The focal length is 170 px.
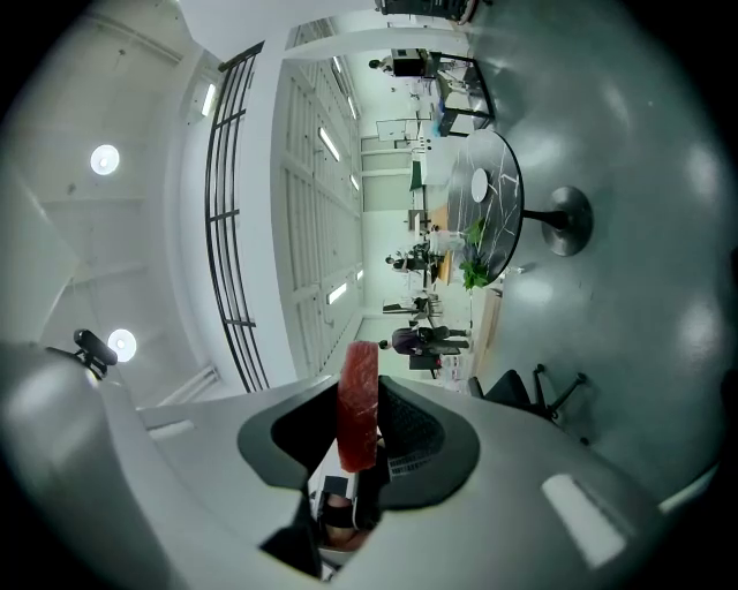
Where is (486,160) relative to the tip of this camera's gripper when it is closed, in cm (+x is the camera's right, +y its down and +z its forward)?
(54.3, -63.7, 46.5)

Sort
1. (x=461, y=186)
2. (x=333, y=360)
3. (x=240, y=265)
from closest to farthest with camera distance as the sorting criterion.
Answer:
(x=461, y=186)
(x=240, y=265)
(x=333, y=360)

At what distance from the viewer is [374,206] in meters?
6.64

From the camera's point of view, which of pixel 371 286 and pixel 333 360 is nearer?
pixel 333 360

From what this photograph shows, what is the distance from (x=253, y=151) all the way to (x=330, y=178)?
2.81 metres

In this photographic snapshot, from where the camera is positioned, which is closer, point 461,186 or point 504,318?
point 461,186

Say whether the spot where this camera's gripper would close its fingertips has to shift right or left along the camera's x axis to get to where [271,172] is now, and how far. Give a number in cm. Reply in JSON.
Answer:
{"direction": "left", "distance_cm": 103.2}

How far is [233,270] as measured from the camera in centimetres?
213.0

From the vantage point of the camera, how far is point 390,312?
703.8 centimetres

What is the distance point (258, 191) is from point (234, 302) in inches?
64.20

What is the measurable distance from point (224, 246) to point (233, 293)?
704 millimetres

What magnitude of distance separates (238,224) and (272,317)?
1.36 metres

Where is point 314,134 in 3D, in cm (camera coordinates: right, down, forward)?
(-107.4, -332.4, 284.2)

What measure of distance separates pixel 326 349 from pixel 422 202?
6428 millimetres

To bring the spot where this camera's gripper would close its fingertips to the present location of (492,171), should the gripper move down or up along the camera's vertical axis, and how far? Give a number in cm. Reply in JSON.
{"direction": "up", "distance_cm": 55.8}

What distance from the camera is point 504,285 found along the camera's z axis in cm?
153.1

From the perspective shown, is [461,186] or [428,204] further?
[428,204]

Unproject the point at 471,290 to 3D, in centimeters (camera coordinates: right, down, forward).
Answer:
(188.8, -1.6, 283.2)

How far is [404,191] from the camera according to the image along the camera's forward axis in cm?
632.0

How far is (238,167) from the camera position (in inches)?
69.55

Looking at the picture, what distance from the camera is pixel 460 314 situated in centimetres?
345.3

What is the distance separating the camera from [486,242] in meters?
0.69

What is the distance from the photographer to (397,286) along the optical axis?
743.4 cm

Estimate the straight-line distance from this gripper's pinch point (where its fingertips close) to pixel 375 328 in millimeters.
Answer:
6423

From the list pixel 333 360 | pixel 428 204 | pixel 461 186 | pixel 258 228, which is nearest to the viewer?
pixel 461 186

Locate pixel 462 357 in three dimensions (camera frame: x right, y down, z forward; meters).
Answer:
(1.932, 1.307, 3.063)

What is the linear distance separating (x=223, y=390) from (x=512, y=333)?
5.19m
